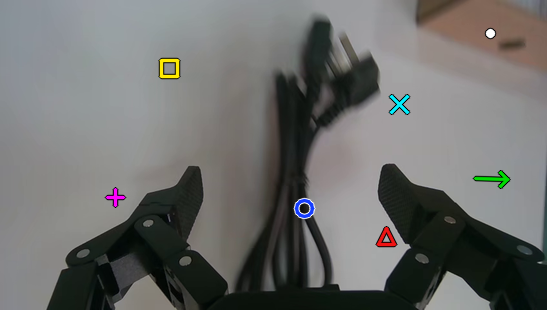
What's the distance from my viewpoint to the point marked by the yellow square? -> roughly 173 mm
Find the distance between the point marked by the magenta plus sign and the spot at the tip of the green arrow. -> roughly 349 mm
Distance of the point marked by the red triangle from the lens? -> roughly 230 mm
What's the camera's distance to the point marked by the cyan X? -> roughly 235 mm
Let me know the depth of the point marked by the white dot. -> roughly 231 mm
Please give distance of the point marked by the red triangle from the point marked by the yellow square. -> roughly 205 mm
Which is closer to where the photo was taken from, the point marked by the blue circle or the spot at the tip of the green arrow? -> the point marked by the blue circle
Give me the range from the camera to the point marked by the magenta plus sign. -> roughly 163 mm
